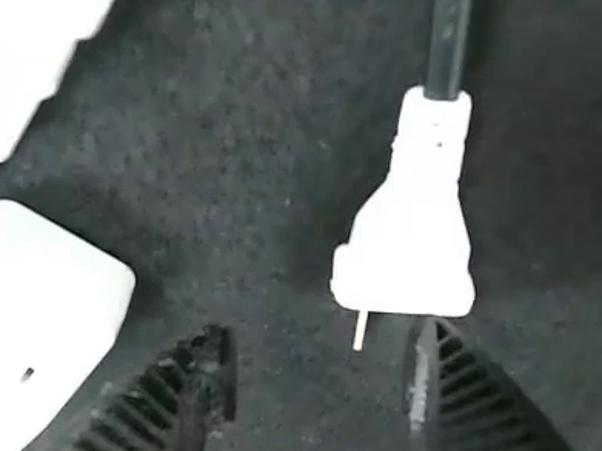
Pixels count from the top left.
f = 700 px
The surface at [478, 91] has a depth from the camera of 11.0 centimeters.
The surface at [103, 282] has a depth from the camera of 12.4 centimeters.
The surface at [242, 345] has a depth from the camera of 14.0 centimeters.
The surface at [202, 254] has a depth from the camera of 12.9 centimeters.
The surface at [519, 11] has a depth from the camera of 10.3 centimeters.
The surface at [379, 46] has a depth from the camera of 10.7 centimeters.
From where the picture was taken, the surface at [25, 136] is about 11.7 centimeters away.
